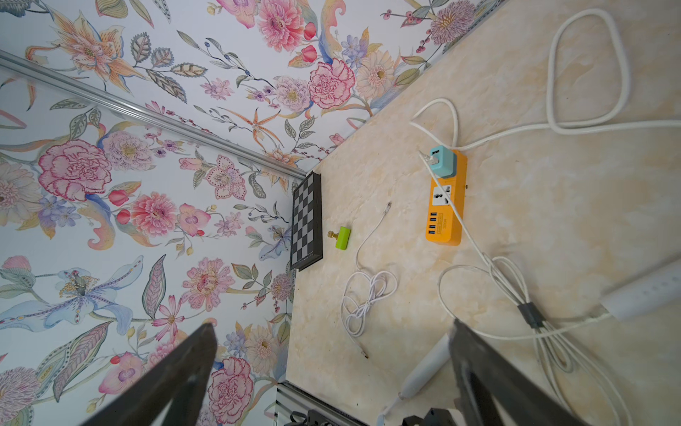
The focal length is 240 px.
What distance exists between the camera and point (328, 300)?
26.47 inches

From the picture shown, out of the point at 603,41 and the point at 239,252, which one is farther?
the point at 239,252

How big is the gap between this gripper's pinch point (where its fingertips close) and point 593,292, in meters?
0.348

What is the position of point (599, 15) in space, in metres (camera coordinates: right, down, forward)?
(0.371, -0.243, 0.328)

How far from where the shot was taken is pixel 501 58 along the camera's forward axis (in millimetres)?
432

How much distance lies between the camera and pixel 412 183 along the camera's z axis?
52.9 centimetres

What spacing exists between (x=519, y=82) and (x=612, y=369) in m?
0.380

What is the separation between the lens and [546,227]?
32.0 centimetres

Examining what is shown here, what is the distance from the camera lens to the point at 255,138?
889mm

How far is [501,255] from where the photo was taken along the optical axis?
356mm

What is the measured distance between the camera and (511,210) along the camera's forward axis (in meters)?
0.358

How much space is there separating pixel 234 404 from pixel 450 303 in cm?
71.4

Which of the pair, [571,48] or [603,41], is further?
[571,48]

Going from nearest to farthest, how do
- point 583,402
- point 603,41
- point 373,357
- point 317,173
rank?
point 583,402 < point 603,41 < point 373,357 < point 317,173

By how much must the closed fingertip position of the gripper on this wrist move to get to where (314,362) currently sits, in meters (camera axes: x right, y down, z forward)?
(-0.052, 0.358, 0.564)

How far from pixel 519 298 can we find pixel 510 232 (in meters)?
0.086

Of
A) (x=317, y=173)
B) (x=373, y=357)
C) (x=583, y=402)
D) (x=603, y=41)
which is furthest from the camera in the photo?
(x=317, y=173)

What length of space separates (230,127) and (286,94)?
0.871 feet

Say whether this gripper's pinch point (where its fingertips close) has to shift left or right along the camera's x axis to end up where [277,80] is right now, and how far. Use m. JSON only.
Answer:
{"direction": "left", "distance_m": 0.155}

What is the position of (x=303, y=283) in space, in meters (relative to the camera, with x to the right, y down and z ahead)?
(-0.099, 0.251, 0.815)

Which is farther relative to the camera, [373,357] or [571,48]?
[373,357]

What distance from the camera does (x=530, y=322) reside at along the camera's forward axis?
29.8cm

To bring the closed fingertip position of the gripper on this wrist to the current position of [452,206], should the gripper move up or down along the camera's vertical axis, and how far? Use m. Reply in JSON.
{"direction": "up", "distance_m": 0.048}

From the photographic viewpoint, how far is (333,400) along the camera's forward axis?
22.05 inches

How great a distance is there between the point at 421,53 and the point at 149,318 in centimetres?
96.8

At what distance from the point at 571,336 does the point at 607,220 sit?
0.433 feet

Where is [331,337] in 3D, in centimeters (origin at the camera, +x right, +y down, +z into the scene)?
(-0.2, 32.4, 62.2)
